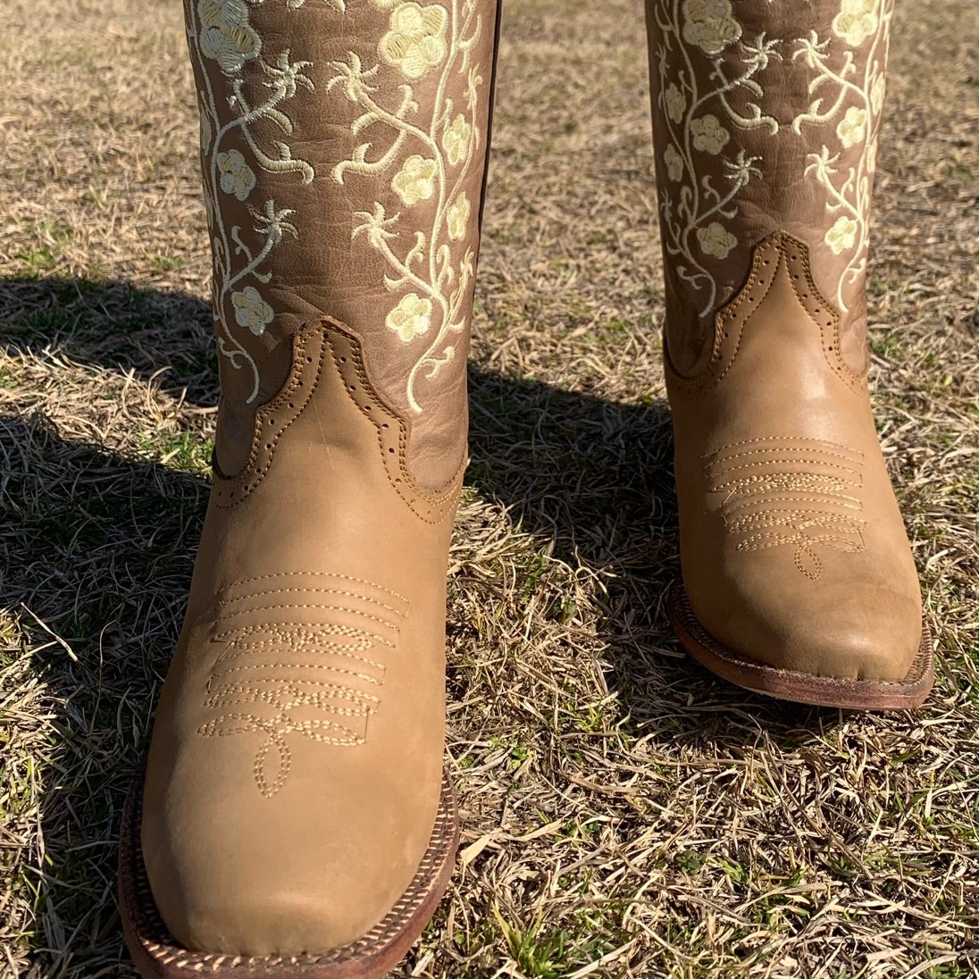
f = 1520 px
Could you estimate how far the tan leather cowboy boot at pixel x=330, y=250 is from the camera?
1: 94 centimetres 2: 47 centimetres
2
